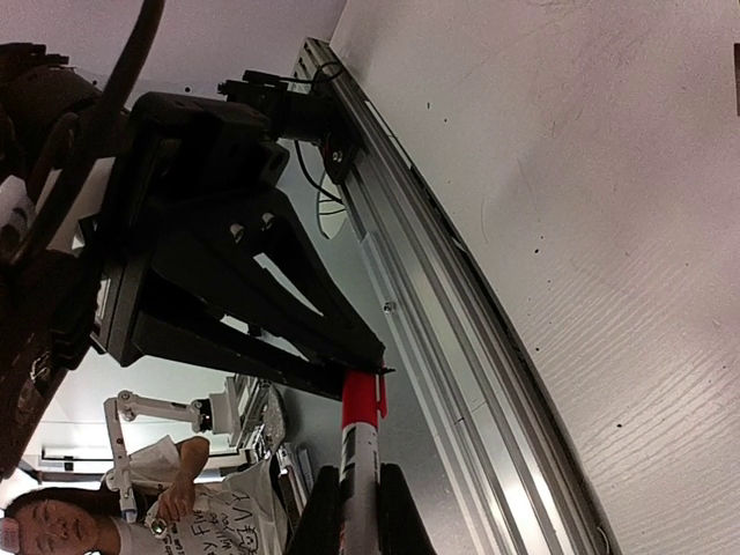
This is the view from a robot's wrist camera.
**Question:** From the person @ (52, 526), how far is the surface at (423, 355)?
**Answer:** The vector from the person @ (52, 526) to the surface at (423, 355) has a length of 0.855 meters.

**Question:** Find the depth of the person @ (52, 526).
**Answer:** Along the camera's viewing axis, the person @ (52, 526) is 0.539 meters out.

**Question:** Which has more distance from the camera: the surface at (518, 508) or the surface at (216, 57)?
**Answer:** Checking the surface at (216, 57) against the surface at (518, 508), the farther from the camera turns out to be the surface at (216, 57).

**Question:** Give me the range from the camera to the surface at (323, 342).
**Answer:** Along the camera's viewing axis, the surface at (323, 342) is 0.125 meters out.

